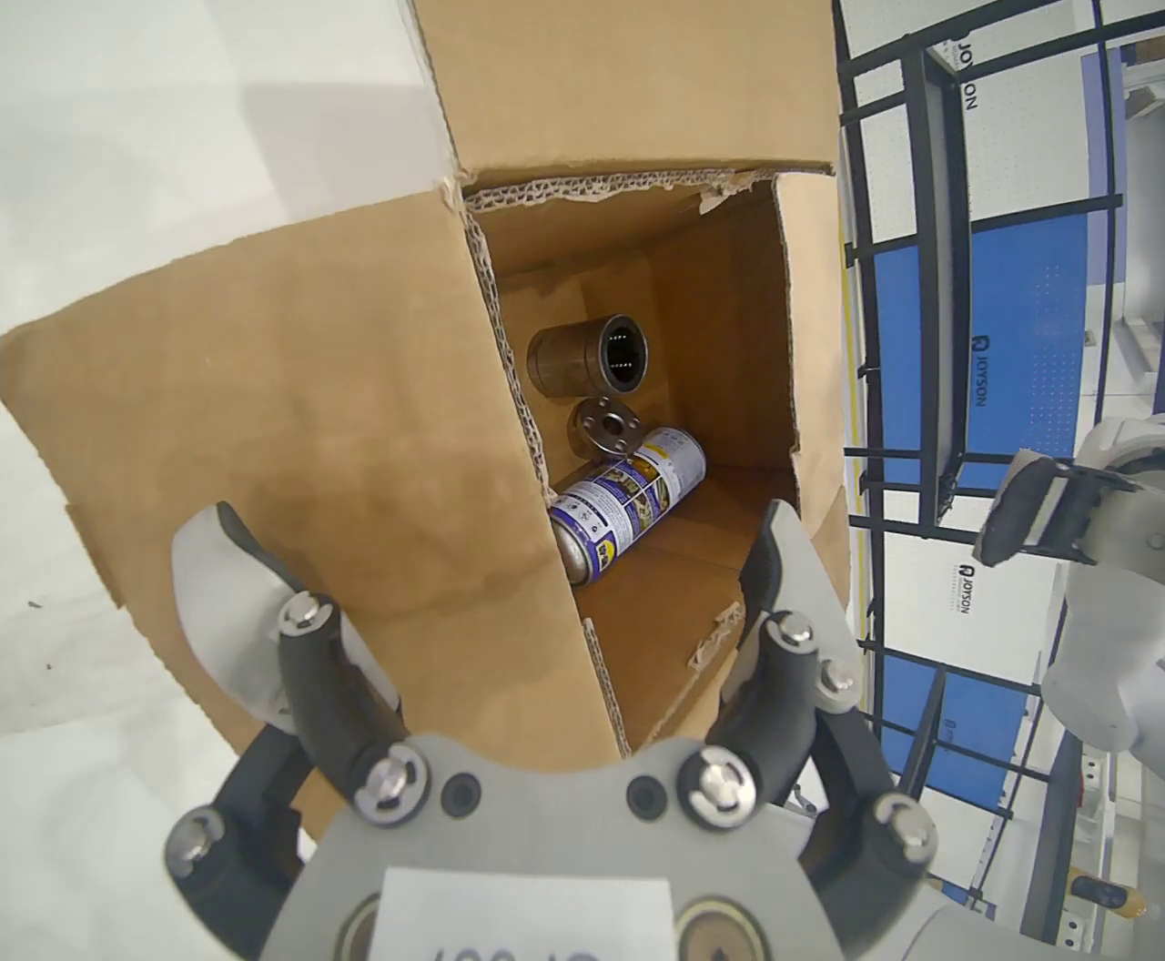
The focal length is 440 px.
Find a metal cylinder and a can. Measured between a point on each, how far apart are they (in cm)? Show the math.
Metal cylinder: pixel (588, 359), depth ≈ 27.2 cm
Can: pixel (601, 515), depth ≈ 29.5 cm
Offset in the image plane ≈ 10.0 cm
Depth offset = 29.5 - 27.2 = 2.3 cm
Straight-line distance = sqrt(offset in the image plane^2 + depth offset^2) = sqrt(10.0^2 + 2.3^2) = 10.3 cm
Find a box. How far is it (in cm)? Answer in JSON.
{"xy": [333, 375], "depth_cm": 10.4}
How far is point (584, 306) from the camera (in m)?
0.347
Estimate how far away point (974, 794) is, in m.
2.993
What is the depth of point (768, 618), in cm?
8.5
